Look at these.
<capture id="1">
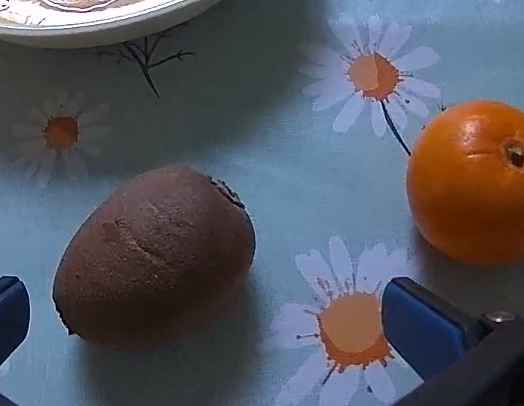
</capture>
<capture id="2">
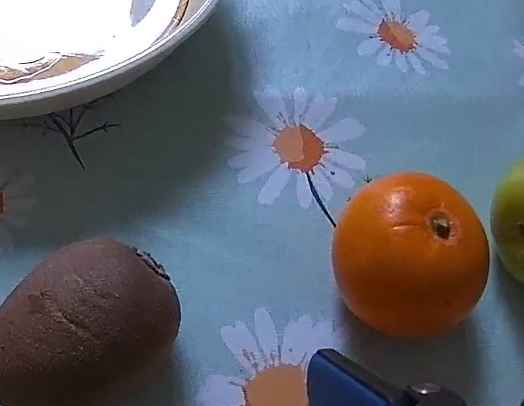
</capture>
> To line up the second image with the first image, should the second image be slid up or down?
Up.
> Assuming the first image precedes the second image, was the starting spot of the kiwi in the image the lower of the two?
No.
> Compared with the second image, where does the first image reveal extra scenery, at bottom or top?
Bottom.
